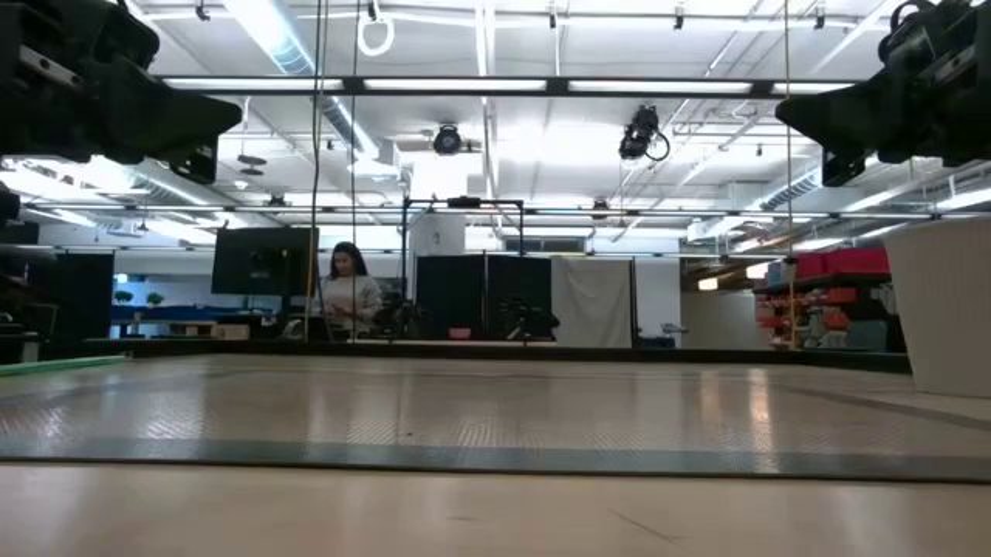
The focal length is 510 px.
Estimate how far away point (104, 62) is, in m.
0.373
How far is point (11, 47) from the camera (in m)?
0.285
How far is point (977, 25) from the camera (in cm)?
30.6
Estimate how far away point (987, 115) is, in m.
0.361
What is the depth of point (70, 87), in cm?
32.3
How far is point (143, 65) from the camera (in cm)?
40.4
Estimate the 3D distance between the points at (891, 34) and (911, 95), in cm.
8.8
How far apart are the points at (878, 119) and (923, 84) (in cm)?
3.2
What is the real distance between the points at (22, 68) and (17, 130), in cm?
10.4
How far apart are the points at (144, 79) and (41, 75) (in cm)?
6.0
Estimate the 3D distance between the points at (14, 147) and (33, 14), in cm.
13.2
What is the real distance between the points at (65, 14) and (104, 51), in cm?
3.1
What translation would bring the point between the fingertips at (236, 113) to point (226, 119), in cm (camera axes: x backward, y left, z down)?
0.7, 0.3, 0.7
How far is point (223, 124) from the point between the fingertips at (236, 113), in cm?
1.2
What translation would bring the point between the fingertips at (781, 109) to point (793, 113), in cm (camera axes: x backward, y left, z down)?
0.9, -0.5, 0.7
